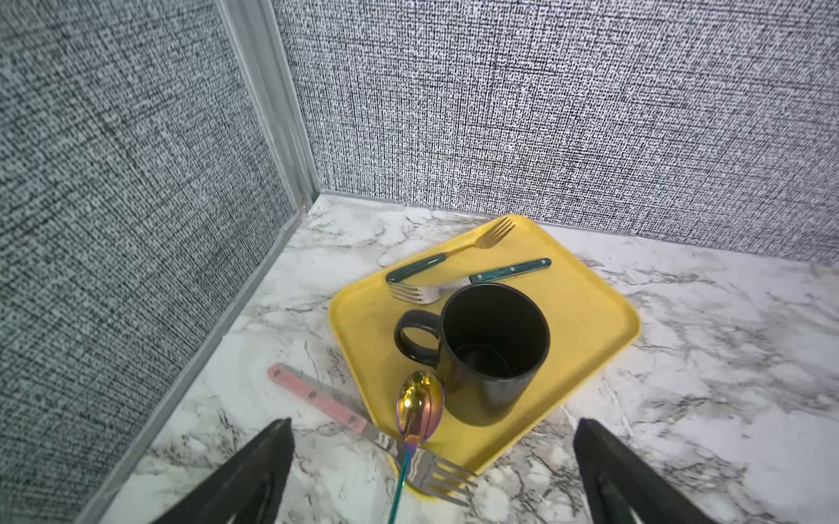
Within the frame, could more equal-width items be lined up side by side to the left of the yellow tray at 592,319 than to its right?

yes

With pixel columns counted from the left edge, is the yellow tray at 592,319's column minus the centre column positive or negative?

positive

